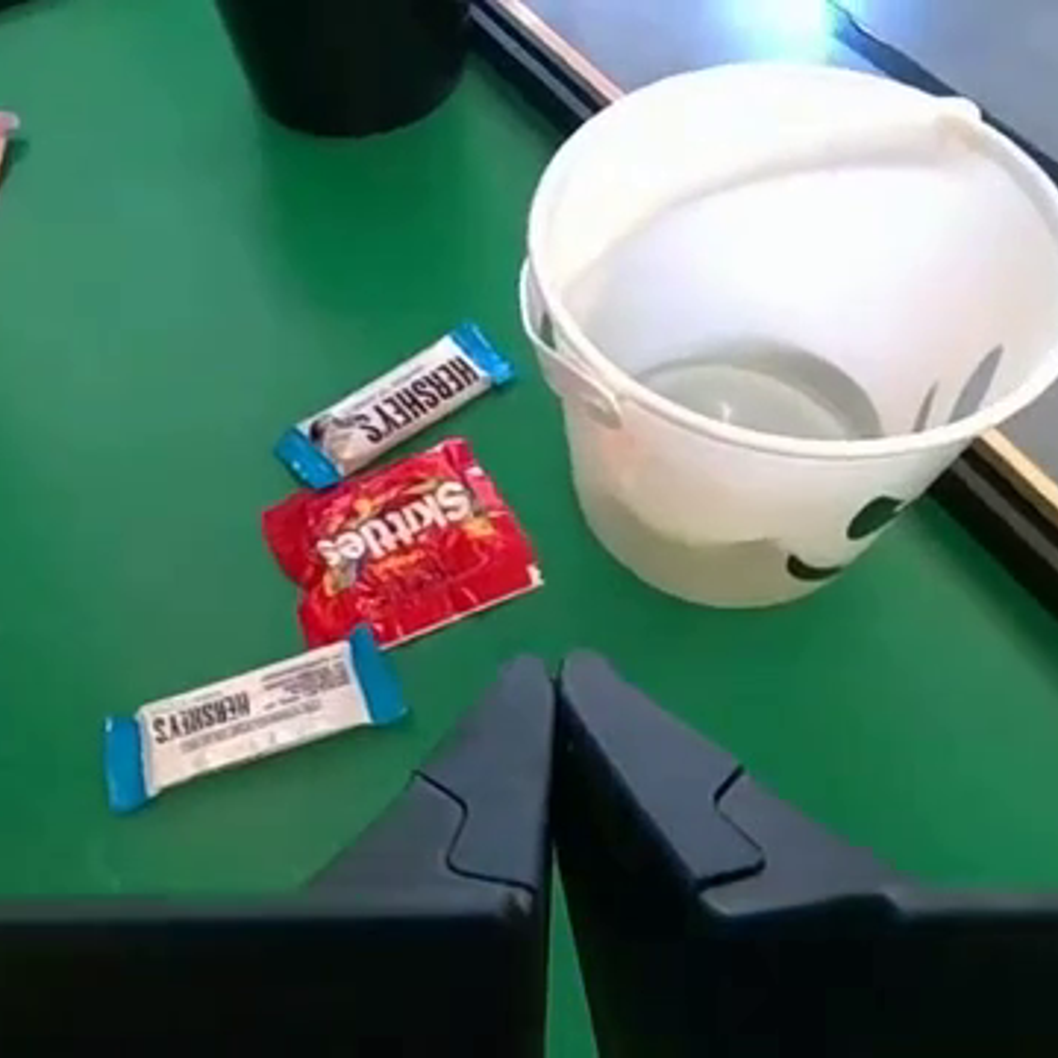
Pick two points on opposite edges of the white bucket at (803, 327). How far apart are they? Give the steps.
Physical size ≈ 14.1 cm
Edges: (606, 113), (931, 481)
Size in the image = √((931 - 606)² + (481 - 113)²) = 491 px
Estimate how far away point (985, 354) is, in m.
0.282
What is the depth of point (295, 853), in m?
0.288
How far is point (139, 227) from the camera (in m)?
0.435
